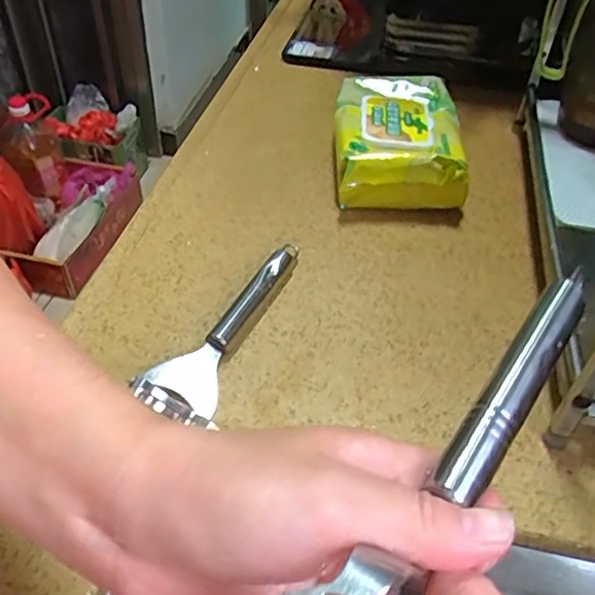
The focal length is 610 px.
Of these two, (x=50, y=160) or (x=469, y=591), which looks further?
(x=50, y=160)

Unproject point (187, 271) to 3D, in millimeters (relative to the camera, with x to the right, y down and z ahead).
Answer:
(-84, -20, 470)

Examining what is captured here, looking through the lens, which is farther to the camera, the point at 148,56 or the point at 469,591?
the point at 148,56

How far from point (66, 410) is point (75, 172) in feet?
5.47

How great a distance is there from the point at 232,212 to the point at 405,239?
0.15 metres

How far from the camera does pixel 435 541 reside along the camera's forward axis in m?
0.16

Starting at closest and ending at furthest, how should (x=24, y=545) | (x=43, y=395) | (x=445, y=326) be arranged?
(x=43, y=395)
(x=24, y=545)
(x=445, y=326)

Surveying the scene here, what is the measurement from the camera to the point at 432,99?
587mm

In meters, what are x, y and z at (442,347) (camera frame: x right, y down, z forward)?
(0.099, 0.034, 0.419)

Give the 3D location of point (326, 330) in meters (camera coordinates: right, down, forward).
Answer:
(0.021, 0.023, 0.429)

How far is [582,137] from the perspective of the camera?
0.56 m

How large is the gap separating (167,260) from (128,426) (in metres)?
0.31

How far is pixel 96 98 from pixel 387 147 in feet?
5.15

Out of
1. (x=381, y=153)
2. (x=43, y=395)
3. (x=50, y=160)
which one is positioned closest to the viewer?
(x=43, y=395)

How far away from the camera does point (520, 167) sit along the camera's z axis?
0.60m

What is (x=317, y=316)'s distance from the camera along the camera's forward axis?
440 mm

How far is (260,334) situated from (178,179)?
210mm

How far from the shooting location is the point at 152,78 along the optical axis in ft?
6.10

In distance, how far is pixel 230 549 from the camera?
152mm

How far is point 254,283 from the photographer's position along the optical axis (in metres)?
0.44

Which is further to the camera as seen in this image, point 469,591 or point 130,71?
point 130,71

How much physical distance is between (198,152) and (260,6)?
2.09 m

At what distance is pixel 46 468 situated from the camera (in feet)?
0.59
